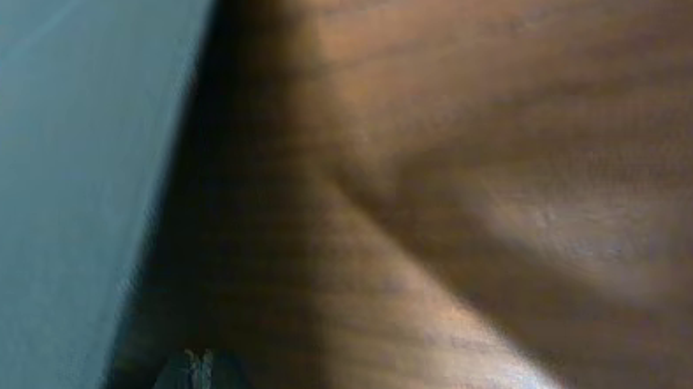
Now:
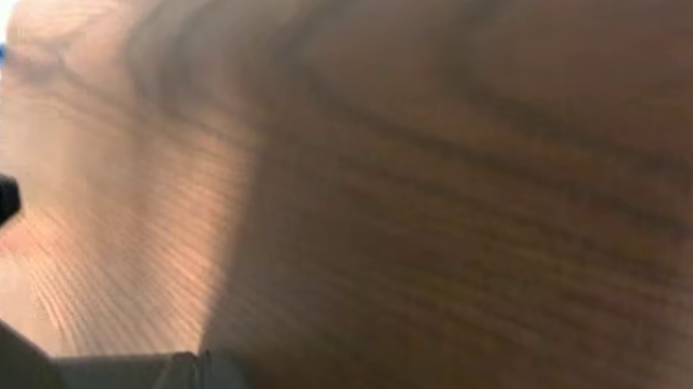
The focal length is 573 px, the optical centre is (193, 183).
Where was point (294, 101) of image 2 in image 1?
hidden
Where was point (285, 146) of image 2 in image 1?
hidden
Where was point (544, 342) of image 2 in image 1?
[214, 235]
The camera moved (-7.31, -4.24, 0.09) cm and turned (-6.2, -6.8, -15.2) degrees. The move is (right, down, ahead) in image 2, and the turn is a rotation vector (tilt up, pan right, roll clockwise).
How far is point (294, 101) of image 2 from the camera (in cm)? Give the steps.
Same point in image 1: hidden, so can't triangulate
Estimated depth ≈ 25.6 cm
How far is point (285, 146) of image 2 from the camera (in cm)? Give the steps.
Same point in image 1: hidden, so can't triangulate
Estimated depth ≈ 25.9 cm
